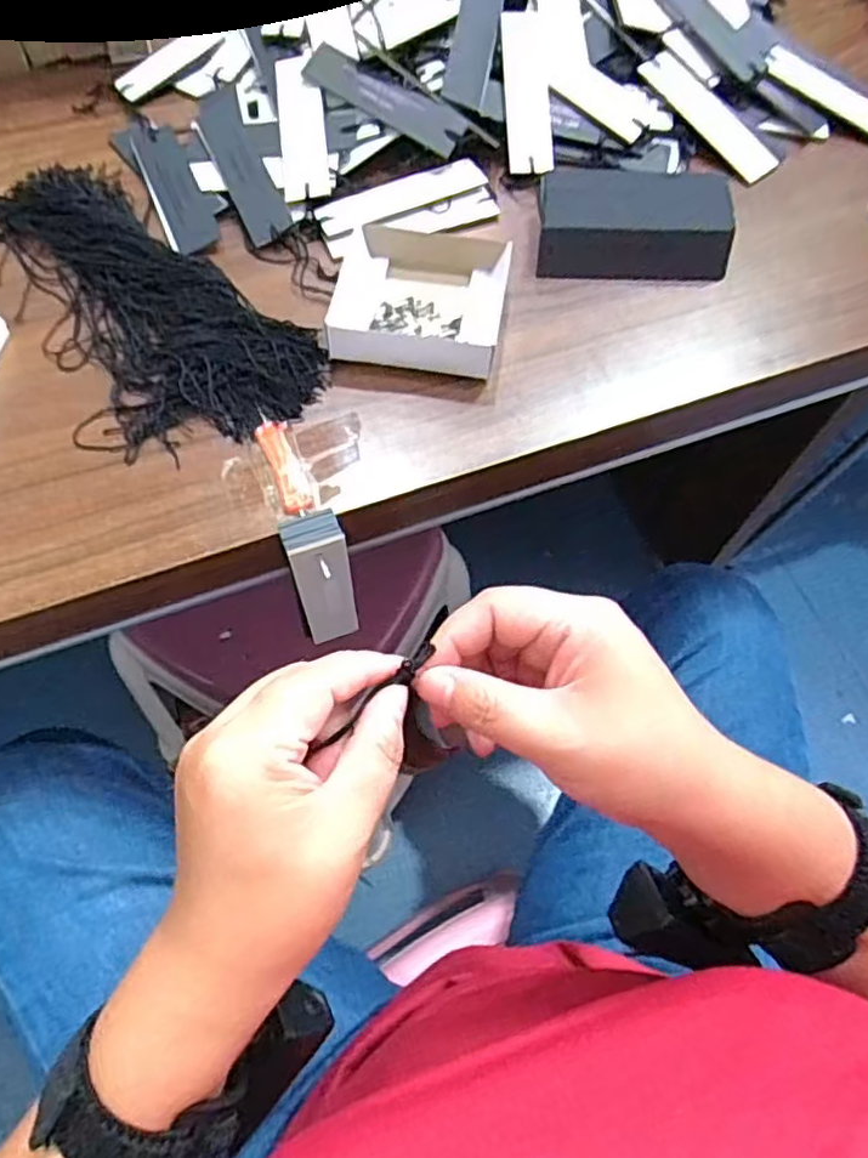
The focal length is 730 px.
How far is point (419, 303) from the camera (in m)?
0.465
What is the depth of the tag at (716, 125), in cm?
55.2
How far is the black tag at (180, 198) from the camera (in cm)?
53.2
